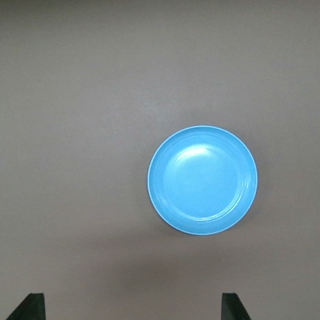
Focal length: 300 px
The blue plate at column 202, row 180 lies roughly 411 millimetres from the fingertips.
